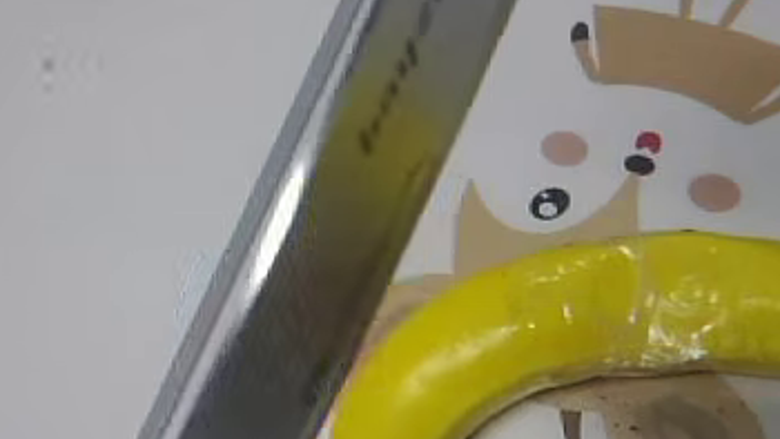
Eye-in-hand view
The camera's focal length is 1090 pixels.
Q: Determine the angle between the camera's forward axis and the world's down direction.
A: roughly 26 degrees
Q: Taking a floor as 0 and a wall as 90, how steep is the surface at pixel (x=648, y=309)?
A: roughly 18 degrees
